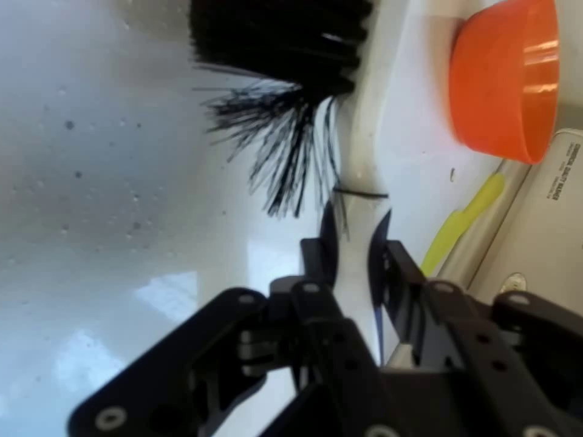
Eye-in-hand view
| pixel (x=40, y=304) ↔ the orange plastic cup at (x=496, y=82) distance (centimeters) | 27.5 |
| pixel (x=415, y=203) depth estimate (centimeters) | 30.1 |
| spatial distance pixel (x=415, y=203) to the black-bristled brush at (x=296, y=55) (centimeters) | 18.0 |
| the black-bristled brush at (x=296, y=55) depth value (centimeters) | 14.6 |
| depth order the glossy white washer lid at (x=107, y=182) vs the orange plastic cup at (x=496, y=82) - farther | orange plastic cup |
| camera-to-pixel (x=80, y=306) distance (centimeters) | 13.5 |
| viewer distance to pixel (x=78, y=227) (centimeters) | 13.1 |
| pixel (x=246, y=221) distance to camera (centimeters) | 18.3 |
